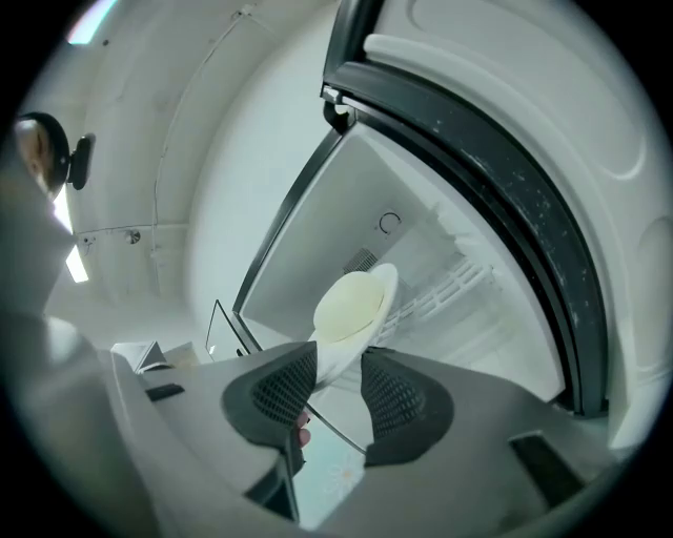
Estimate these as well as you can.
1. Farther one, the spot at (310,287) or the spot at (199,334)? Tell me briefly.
the spot at (199,334)
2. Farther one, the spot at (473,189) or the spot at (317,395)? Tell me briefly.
the spot at (317,395)
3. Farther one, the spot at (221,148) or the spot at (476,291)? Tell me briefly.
the spot at (221,148)
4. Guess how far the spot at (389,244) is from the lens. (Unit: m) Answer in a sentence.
The spot at (389,244) sits about 0.334 m away.
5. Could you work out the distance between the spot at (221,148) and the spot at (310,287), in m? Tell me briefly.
About 1.583 m.
